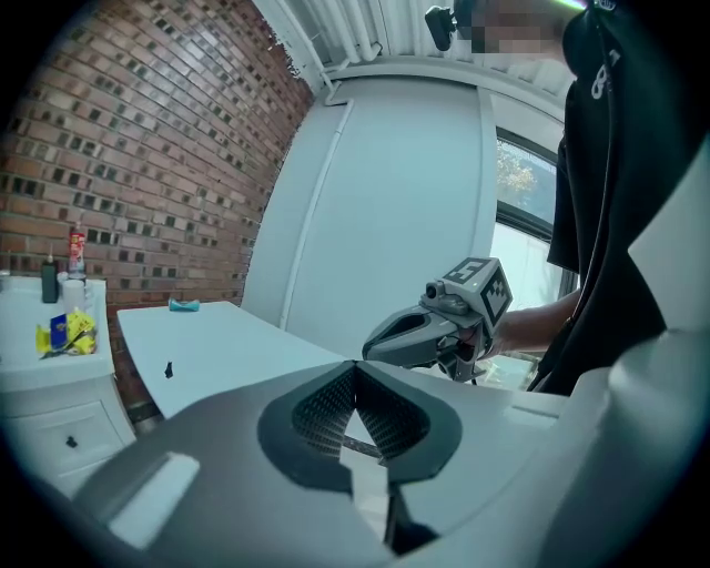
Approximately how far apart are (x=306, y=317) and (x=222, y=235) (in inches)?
27.62

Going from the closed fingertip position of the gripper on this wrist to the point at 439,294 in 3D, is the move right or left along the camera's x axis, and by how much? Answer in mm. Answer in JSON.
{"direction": "right", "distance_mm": 100}

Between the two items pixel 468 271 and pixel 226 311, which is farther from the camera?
pixel 226 311

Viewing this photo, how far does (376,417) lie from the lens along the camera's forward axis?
0.081m

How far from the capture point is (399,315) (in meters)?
0.224

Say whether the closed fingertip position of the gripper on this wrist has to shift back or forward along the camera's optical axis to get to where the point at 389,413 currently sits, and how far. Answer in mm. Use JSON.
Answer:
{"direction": "back", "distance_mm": 37}

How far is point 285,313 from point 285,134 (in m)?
1.271

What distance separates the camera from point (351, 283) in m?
0.888

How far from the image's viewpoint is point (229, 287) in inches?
37.18

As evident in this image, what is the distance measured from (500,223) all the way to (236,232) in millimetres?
1771

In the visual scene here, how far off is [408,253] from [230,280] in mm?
1102

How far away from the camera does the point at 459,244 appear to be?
739mm

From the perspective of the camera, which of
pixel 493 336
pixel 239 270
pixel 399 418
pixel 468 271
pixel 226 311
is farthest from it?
pixel 239 270

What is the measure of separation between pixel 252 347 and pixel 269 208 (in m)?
0.949

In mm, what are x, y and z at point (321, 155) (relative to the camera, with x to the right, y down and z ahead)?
(-240, -851, 963)

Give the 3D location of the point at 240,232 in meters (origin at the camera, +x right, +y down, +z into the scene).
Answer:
(-0.740, -0.313, 0.917)

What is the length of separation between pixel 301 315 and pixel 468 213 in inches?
42.63

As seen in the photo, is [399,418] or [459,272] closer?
[399,418]

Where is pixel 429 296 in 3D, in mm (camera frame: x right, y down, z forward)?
(100, 21, 217)

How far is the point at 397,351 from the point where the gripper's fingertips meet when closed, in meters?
0.066

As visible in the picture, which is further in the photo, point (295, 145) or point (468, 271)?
point (295, 145)

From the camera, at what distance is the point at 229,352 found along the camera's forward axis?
457 millimetres

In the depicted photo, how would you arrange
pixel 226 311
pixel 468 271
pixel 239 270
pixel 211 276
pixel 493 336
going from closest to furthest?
pixel 493 336
pixel 468 271
pixel 226 311
pixel 211 276
pixel 239 270

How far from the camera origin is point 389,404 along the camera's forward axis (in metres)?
0.073

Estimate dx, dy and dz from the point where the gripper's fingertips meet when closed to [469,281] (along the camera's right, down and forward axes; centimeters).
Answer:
(12.0, -5.4, 5.9)

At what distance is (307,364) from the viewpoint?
0.566m

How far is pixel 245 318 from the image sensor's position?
0.741 metres
